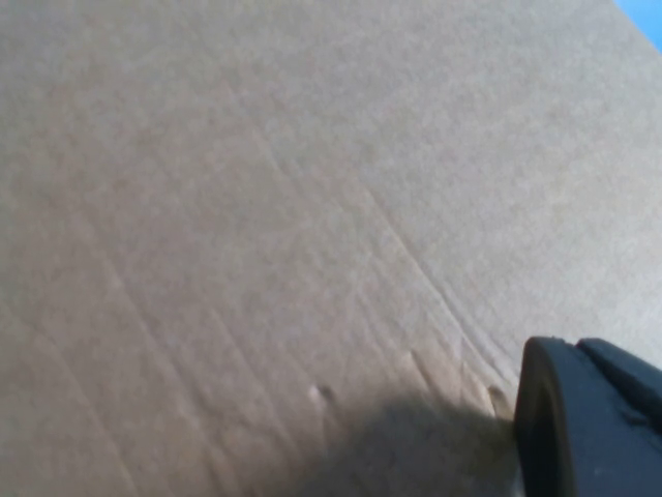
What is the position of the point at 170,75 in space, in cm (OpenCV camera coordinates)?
(-3.3, -3.6, 12.6)

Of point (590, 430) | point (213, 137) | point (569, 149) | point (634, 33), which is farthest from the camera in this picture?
point (634, 33)

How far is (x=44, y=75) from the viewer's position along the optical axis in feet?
0.371

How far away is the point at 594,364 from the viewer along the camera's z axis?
10.4 cm

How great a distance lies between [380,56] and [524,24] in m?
0.074

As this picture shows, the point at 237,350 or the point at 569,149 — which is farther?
the point at 569,149

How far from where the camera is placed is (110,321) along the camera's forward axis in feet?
0.304

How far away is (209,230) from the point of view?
4.31 inches

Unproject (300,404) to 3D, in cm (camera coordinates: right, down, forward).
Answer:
(-0.5, 2.3, 9.9)

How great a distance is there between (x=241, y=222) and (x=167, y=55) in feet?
0.137

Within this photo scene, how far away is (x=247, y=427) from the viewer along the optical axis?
93 millimetres

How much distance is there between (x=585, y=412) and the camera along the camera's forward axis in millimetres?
89

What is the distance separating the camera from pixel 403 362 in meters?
0.112

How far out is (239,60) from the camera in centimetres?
13.8

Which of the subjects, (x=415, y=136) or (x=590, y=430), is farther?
(x=415, y=136)

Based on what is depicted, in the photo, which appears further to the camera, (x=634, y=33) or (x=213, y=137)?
(x=634, y=33)

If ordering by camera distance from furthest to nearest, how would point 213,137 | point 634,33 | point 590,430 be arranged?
1. point 634,33
2. point 213,137
3. point 590,430

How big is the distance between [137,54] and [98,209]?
40mm

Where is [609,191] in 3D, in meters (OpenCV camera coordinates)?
(0.077, -0.018, 0.176)

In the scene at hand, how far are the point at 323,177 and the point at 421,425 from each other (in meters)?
0.053

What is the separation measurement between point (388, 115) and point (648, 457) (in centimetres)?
9.6

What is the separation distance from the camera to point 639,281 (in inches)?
6.26
